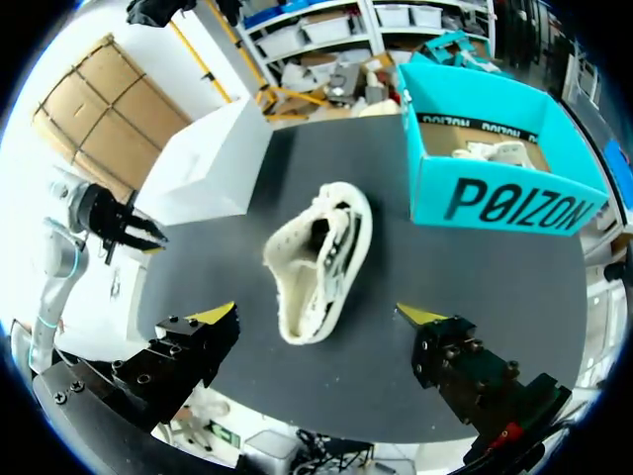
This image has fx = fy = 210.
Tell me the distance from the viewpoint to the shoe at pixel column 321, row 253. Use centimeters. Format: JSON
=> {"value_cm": 24.0}
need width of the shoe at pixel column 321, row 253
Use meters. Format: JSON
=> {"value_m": 0.136}
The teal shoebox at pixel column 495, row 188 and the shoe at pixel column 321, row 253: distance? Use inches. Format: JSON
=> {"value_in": 9.2}
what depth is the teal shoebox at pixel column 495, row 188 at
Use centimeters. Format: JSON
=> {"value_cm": 18.3}
